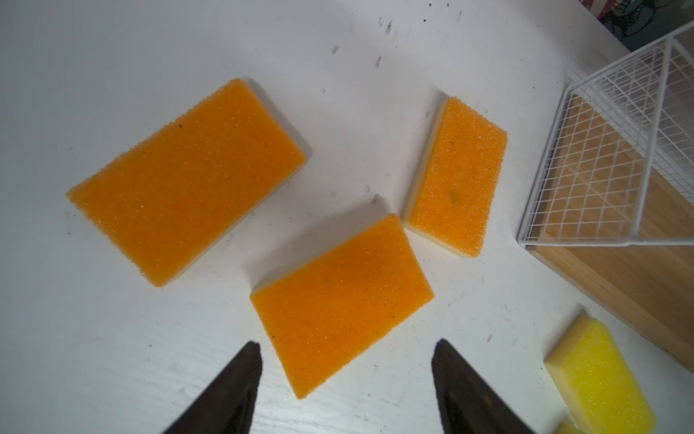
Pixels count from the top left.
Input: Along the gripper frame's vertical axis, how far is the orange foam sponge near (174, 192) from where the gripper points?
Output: 3.2 cm up
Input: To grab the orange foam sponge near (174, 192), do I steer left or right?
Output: left
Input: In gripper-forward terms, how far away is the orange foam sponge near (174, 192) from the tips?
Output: approx. 7.5 cm
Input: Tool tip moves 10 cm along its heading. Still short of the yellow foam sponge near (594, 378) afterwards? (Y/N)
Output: N
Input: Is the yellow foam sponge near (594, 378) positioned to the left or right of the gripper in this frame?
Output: right
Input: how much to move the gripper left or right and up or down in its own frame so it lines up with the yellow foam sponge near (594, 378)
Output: 23.1 cm right / 14.2 cm down
